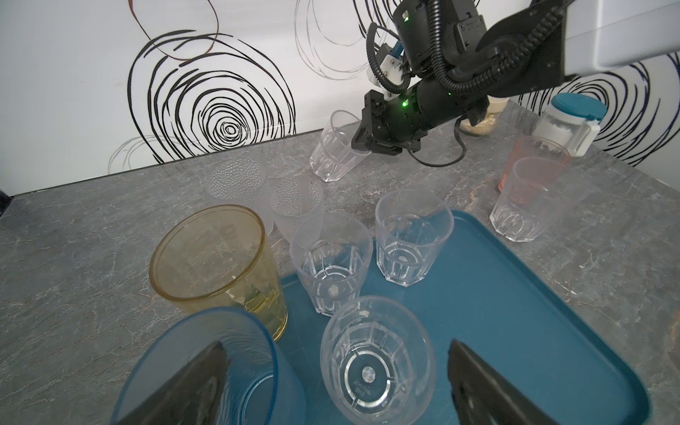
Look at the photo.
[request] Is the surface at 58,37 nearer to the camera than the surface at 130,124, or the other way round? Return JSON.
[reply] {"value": "surface at 58,37"}
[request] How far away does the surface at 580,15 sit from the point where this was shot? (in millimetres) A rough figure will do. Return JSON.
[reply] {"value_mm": 159}
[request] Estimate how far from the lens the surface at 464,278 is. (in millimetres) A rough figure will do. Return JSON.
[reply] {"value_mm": 312}
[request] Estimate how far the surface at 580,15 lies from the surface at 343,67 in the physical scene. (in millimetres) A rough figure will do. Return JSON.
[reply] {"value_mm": 444}
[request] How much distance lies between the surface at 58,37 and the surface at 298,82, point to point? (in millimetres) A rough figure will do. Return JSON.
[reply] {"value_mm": 376}
